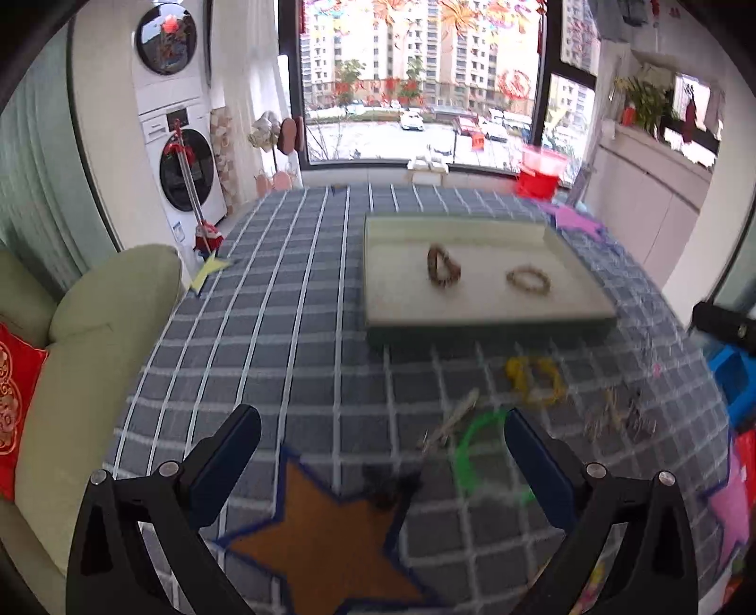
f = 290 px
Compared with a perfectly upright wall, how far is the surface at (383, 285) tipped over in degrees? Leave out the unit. 89
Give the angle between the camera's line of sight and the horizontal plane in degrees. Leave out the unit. 44
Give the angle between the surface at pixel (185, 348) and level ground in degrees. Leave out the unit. 0
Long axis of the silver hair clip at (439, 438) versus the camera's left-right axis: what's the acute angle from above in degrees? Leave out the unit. 40
